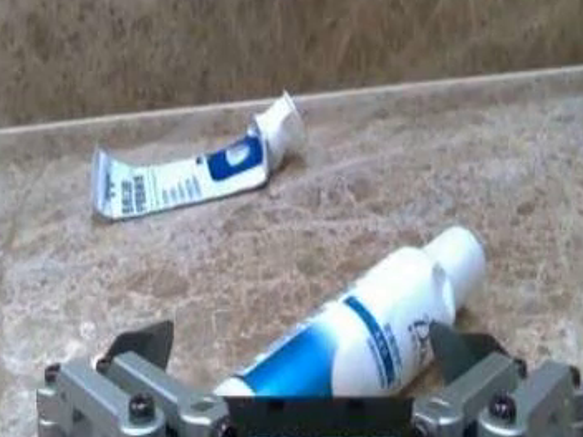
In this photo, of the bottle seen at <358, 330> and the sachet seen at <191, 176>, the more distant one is the sachet.
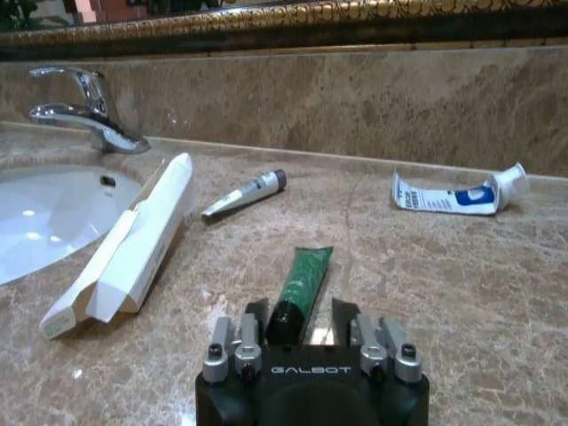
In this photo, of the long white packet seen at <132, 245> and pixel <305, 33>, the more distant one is pixel <305, 33>.
